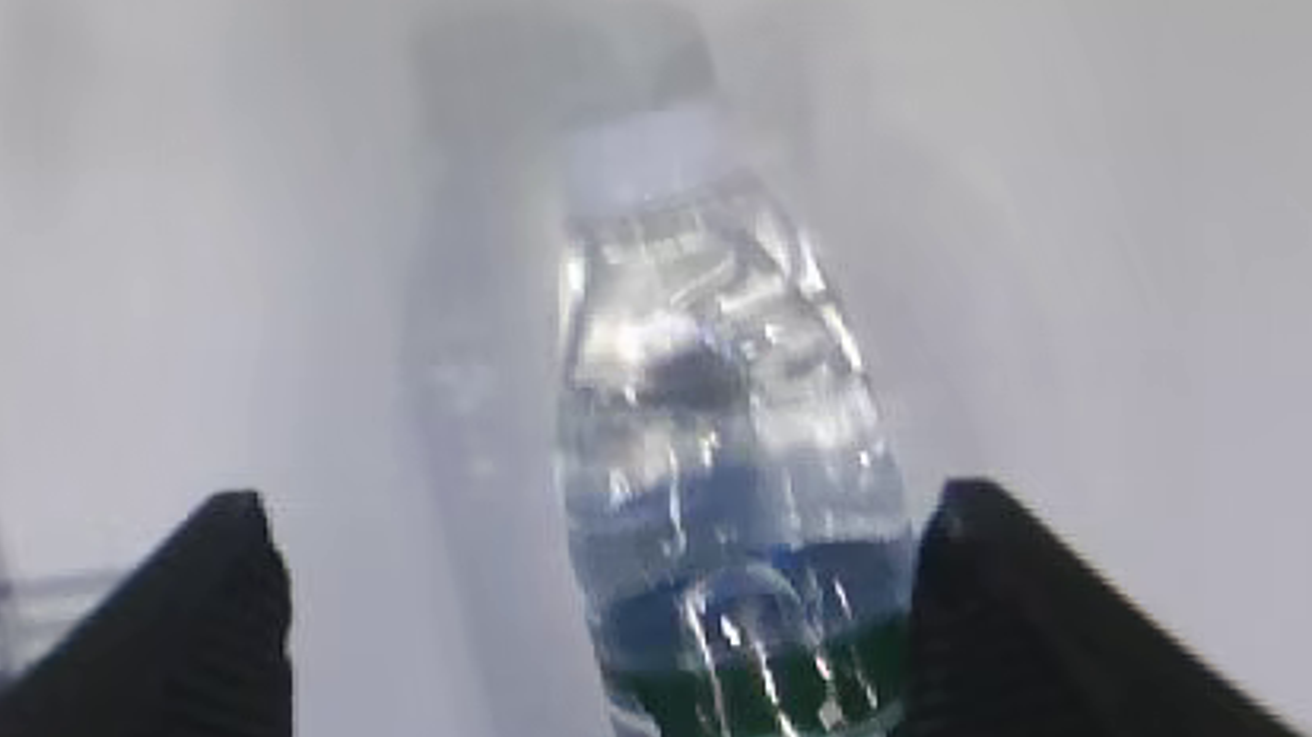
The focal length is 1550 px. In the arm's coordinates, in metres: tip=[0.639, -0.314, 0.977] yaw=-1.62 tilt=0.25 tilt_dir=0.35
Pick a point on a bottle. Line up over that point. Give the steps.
Bottle: at (732, 487)
Going straight down, the gripper lands at: (662, 150)
Offset right in the image: about 0.014 m
Offset up in the image: about -0.053 m
Image right, in the arm's axes = (cos(yaw), sin(yaw)) = (cos(-1.62), sin(-1.62)) = (-0.049, -0.999)
Image up, in the arm's axes = (-sin(yaw), cos(yaw)) = (0.999, -0.049)
Move = offset right * image right + offset up * image up = 0.014 * (-0.049, -0.999) + (-0.053) * (0.999, -0.049) = (-0.054, -0.011) m
Target = tip + move = (0.639, -0.314) + (-0.054, -0.011) = (0.585, -0.325) m
Length of the move = sqrt((-0.054)^2 + (-0.011)^2) = 0.055 m
Already lined up (within 0.02 m)? 0.055 >= 0.02, so no
